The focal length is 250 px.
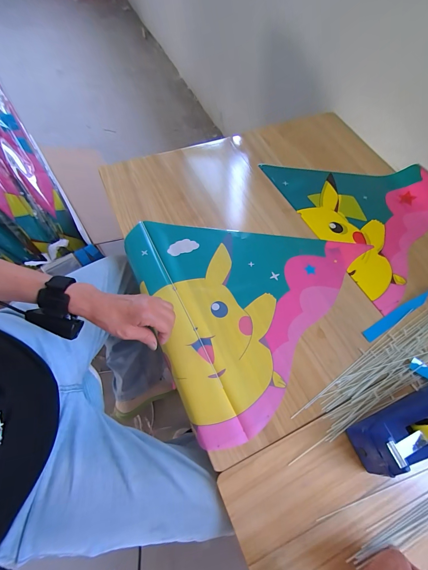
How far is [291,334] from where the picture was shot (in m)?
0.475

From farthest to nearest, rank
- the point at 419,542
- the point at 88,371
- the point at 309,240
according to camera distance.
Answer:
the point at 309,240
the point at 88,371
the point at 419,542

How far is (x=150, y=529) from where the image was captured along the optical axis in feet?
1.085

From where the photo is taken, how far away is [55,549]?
0.329m

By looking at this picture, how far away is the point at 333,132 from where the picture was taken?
2.401 ft

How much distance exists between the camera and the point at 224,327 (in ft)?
1.604

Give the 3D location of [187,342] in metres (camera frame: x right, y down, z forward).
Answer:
(-0.047, 0.112, 0.468)

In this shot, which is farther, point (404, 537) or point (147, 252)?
point (147, 252)

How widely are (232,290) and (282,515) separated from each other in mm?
393

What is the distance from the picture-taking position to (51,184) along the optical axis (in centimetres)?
81.7

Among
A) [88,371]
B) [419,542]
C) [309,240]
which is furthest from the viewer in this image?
[309,240]

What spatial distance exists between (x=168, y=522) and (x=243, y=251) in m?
0.511

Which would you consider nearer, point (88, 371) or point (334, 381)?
point (334, 381)

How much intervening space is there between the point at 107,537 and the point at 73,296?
346 millimetres

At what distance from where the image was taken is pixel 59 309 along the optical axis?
37.4 cm

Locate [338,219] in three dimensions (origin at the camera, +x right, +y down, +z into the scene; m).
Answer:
(0.322, -0.163, 0.630)

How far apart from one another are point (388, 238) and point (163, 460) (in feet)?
2.261

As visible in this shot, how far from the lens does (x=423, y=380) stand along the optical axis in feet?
1.344

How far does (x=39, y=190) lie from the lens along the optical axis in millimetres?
803

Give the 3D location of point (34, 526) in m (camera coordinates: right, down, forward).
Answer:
(-0.242, 0.330, 0.327)

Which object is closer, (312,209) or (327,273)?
(327,273)

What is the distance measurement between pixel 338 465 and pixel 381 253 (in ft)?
1.541

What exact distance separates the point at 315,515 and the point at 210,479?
0.551 feet
